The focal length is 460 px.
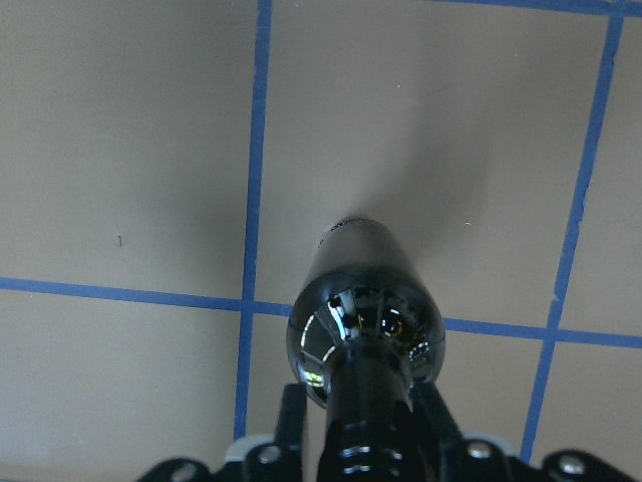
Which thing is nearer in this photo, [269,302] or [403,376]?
[403,376]

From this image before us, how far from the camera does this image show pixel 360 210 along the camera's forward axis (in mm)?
351

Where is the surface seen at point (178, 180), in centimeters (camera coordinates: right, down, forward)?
(-11.3, -4.4, 35.1)

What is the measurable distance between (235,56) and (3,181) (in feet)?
0.676

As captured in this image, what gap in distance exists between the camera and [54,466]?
0.413 meters

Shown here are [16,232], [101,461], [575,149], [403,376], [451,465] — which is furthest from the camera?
[101,461]

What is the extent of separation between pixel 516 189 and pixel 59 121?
13.51 inches

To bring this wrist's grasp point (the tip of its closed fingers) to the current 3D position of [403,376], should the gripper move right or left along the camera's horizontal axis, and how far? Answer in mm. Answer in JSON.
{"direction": "right", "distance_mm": 19}

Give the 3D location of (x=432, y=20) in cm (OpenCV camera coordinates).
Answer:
(7.3, -15.0, 31.9)

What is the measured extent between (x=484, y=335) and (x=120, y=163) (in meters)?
0.311

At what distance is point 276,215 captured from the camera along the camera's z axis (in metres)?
0.354

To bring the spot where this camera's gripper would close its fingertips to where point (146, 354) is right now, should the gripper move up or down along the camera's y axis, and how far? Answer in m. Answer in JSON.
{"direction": "down", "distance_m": 0.037}

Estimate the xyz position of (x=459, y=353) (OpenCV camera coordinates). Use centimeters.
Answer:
(10.7, 9.3, 37.2)

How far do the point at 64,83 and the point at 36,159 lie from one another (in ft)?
0.203

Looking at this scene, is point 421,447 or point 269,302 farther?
point 269,302

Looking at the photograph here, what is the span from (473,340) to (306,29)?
0.267 metres

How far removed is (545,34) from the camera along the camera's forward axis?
0.318 m

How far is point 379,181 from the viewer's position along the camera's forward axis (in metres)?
0.345

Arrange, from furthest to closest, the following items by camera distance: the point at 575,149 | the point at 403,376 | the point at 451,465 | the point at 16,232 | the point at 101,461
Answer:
the point at 101,461, the point at 16,232, the point at 575,149, the point at 403,376, the point at 451,465

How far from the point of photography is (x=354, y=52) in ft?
1.070

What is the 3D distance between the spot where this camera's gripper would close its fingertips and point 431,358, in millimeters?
60

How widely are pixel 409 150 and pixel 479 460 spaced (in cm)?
26.0

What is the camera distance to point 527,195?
342 mm

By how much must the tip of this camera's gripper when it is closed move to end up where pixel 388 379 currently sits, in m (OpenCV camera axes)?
(0.011, -0.011, 0.001)

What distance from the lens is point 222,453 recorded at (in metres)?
0.401

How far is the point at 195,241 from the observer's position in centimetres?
36.1

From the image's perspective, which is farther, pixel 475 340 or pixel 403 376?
pixel 475 340
